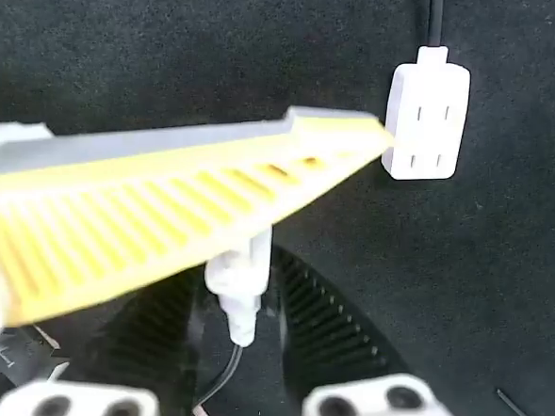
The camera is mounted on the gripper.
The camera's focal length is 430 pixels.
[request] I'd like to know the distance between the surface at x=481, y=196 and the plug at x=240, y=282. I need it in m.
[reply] 0.164
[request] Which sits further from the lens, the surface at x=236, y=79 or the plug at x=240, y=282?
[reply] surface at x=236, y=79
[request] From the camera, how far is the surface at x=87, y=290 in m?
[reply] 0.060
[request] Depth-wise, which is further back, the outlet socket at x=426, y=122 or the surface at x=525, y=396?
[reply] surface at x=525, y=396
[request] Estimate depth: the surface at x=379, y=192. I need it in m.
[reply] 0.223
